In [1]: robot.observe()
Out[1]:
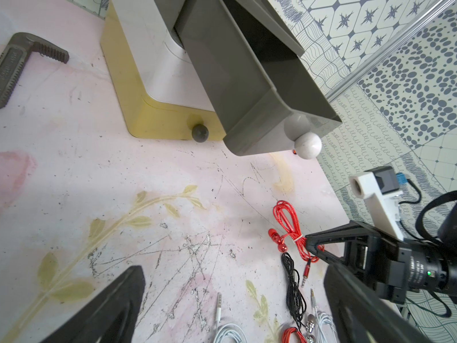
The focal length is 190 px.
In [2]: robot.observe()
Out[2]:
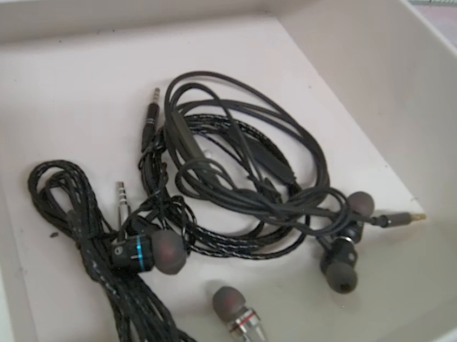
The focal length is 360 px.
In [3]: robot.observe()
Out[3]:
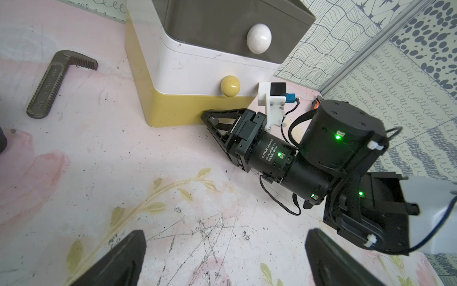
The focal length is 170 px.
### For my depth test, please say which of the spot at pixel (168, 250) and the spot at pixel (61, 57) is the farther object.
the spot at pixel (61, 57)

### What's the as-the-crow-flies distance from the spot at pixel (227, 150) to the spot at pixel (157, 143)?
11.5cm

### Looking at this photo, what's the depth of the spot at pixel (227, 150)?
24.3cm

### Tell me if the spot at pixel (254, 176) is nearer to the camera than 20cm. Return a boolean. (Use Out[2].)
true

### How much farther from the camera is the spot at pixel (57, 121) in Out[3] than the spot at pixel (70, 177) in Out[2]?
8.2cm

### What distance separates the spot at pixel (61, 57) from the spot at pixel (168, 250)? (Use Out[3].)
30.4cm

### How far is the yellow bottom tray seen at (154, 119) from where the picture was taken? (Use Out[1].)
26.5cm

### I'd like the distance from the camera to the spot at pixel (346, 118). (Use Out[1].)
77.6cm

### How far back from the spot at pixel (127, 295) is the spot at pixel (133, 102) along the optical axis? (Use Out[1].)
17.9cm

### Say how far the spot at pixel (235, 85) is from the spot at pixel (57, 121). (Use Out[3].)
23.8cm

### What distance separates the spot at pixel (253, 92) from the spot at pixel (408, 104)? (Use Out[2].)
7.3cm

